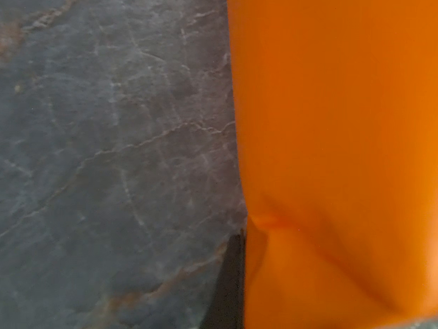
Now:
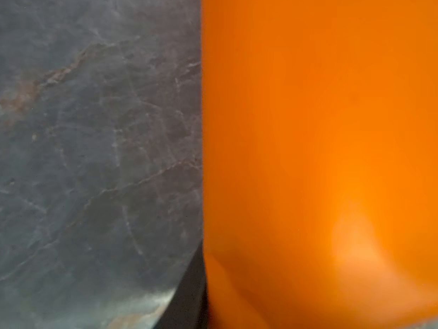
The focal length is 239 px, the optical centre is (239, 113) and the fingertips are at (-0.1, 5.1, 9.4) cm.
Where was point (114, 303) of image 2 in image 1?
[110, 280]
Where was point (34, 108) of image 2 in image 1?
[18, 54]
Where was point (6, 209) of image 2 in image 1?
out of view
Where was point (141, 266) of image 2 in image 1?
[142, 239]
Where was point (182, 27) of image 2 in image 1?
out of view
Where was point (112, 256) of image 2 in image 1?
[109, 227]
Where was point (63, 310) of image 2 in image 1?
[51, 288]
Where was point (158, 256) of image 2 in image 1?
[161, 227]
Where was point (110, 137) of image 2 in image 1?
[107, 91]
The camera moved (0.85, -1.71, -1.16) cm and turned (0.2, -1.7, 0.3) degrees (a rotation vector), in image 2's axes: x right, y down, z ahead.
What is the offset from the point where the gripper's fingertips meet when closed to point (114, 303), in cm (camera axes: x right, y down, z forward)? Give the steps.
In image 1: (110, 280)
Lens distortion: small, but non-square pixels can throw off triangulation
Depth ≈ 10.3 cm
Right of the camera ≈ -5.4 cm
Down from the camera ≈ 7.7 cm
Offset = (right, down, depth) − fingertips = (-5.4, 7.7, 10.3) − (-0.1, 5.1, 9.4) = (-5.3, 2.6, 0.9) cm
Between the fingers? no
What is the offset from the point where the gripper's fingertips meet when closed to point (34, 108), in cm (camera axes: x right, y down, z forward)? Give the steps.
In image 1: (18, 54)
Lens distortion: small
Without the rotation = (18, 54) rotated by (-0.2, 1.7, -0.3) degrees = (31, 58)
Shift in y = 58 − 108 = -50 px
Pixels from centre = 58 − 113 = -55 px
Depth = (focal length × move down − pixels from centre × move ahead) / shift = (239 × (-1.71) − (-55) × (-1.16)) / (-50) = (-408.69 − 63.8) / (-50) = -472.49 / (-50) = 9.4 cm
Right of the camera = (x − centre x) × depth / focal length = (34 − 239) × 9.4 / 239 = -8.1 cm
Down from the camera = (y − centre y) × depth / focal length = (108 − 113) × 9.4 / 239 = -0.2 cm
Offset = (right, down, depth) − fingertips = (-8.1, -0.2, 9.4) − (-0.1, 5.1, 9.4) = (-8.0, -5.3, 0.0) cm
Between the fingers? no
